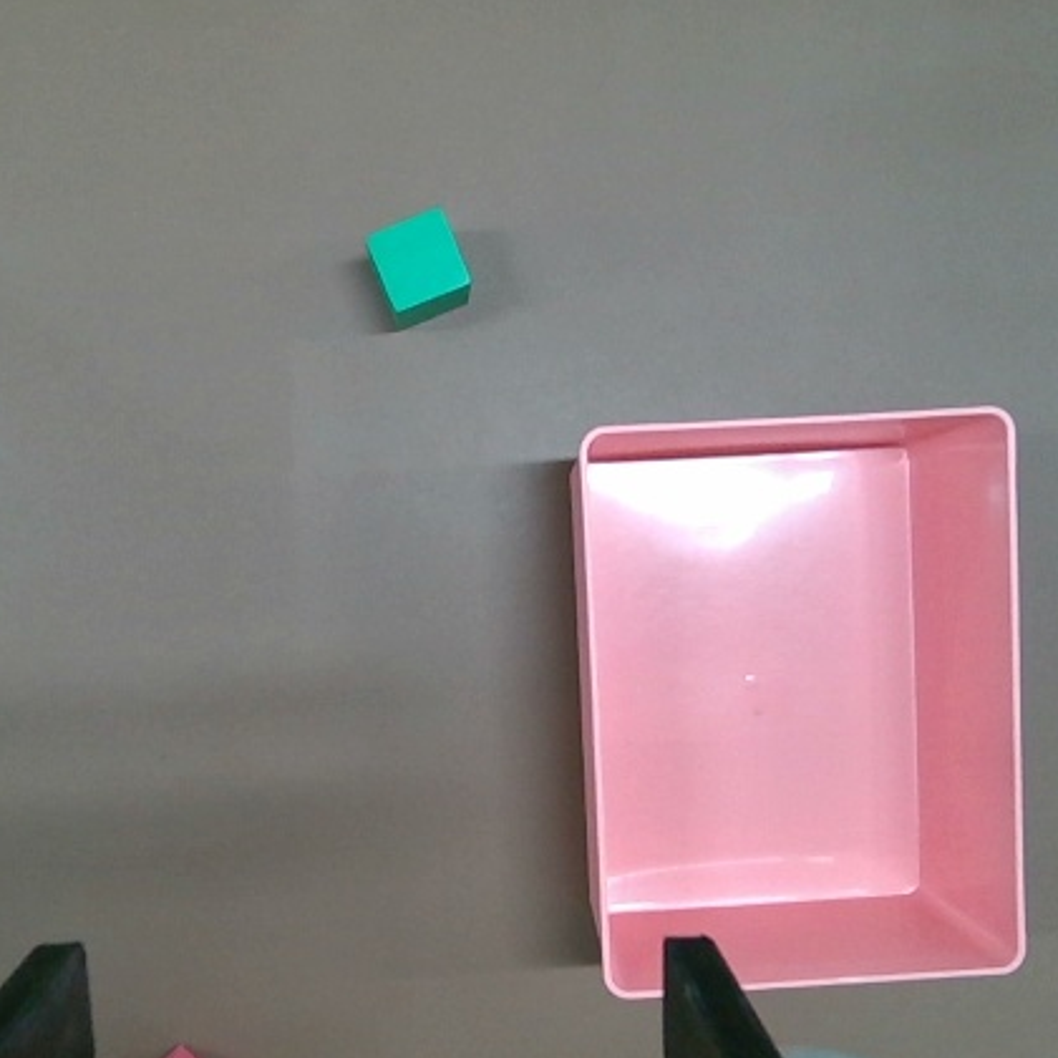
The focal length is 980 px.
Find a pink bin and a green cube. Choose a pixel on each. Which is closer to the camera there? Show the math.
Pink bin: pixel (797, 583), depth ≈ 63.9 cm
Green cube: pixel (416, 255), depth ≈ 57.9 cm
Compare the depths: 57.9 < 63.9
Closer: green cube
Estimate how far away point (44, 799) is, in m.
0.642
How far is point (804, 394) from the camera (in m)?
0.631
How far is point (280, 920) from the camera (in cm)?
64.9
